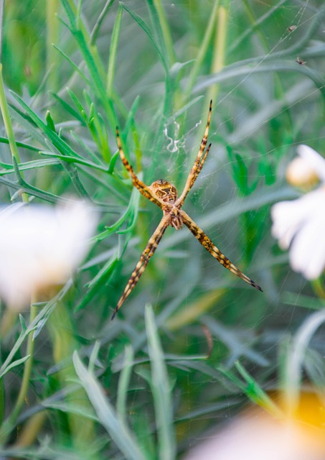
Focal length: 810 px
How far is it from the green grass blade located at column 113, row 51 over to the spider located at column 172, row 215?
1.7 inches.
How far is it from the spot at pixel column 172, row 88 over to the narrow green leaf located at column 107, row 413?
3.0 inches.
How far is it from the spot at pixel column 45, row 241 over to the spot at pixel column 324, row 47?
3.1 inches.
